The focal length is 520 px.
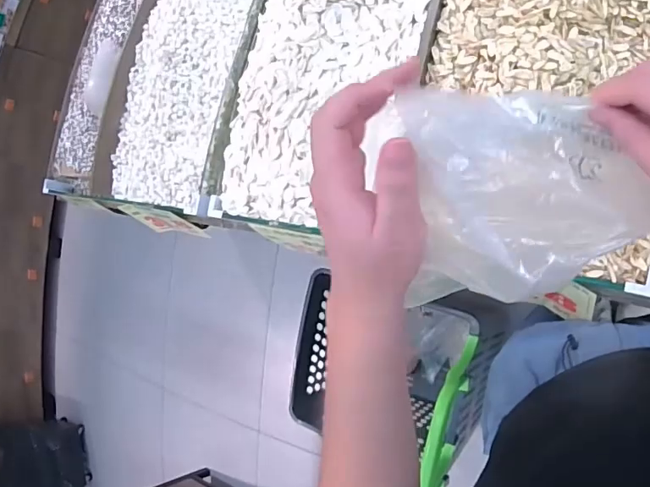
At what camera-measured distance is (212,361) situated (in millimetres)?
2048

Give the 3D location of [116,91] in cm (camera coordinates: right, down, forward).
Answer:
(-52.8, -36.6, 116.6)

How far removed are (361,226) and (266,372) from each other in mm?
1734

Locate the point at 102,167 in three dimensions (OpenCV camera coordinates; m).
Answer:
(-0.542, -0.185, 1.158)

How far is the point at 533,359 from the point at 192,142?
764 millimetres

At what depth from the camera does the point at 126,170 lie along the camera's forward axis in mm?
1149

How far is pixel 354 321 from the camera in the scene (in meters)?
0.335

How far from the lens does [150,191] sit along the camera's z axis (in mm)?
1068

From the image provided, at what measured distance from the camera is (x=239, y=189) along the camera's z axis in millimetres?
912

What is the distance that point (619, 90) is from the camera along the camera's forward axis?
0.805 ft

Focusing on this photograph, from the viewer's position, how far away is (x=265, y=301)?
6.310 ft

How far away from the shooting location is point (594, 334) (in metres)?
0.614

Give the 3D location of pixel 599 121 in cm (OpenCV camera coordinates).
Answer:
(15.3, -7.5, 26.6)

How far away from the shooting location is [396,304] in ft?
1.076
